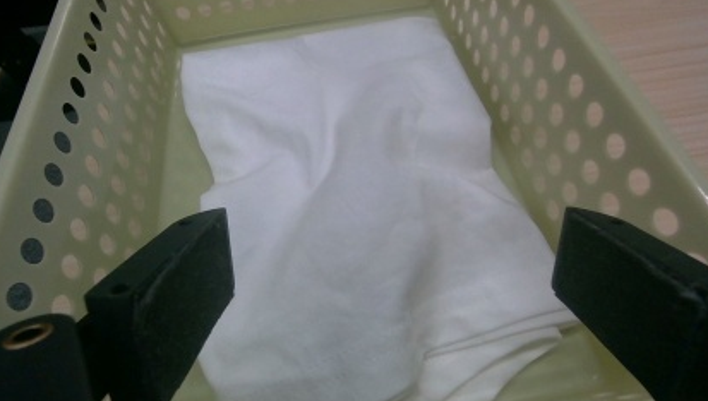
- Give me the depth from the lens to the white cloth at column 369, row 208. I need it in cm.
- The white cloth at column 369, row 208 sits about 15.3 cm away.
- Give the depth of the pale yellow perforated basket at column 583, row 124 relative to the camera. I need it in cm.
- I'd estimate 14.3 cm.
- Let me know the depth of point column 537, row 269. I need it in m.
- Point column 537, row 269 sits about 0.161 m away.
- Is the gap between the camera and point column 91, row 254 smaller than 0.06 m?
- no
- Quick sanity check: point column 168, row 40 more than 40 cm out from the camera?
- no
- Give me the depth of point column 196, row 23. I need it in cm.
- Maybe 26.0 cm.
